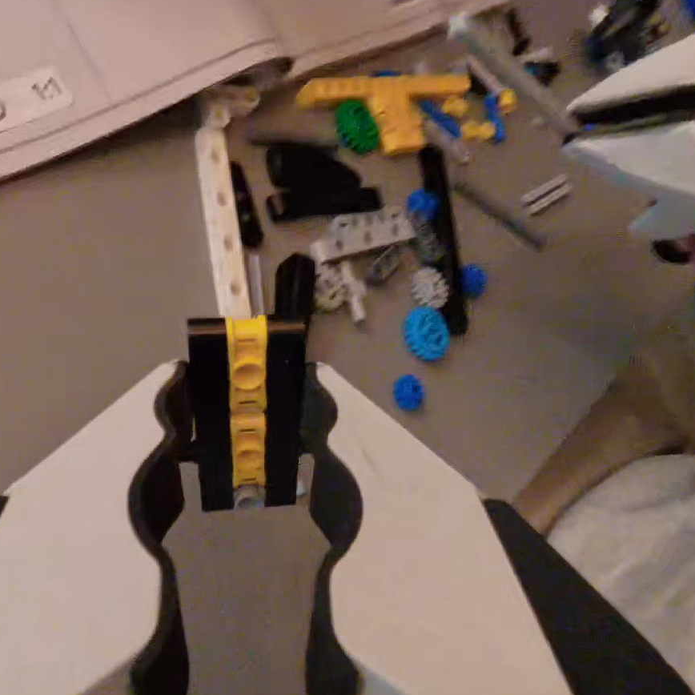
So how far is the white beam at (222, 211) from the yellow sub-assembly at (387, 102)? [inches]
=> 4.3
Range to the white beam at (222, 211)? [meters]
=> 0.224
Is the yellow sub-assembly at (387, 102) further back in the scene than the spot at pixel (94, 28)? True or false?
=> true
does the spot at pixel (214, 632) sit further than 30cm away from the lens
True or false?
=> false
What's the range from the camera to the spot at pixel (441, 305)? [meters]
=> 0.284
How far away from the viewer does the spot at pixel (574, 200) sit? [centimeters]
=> 38.5
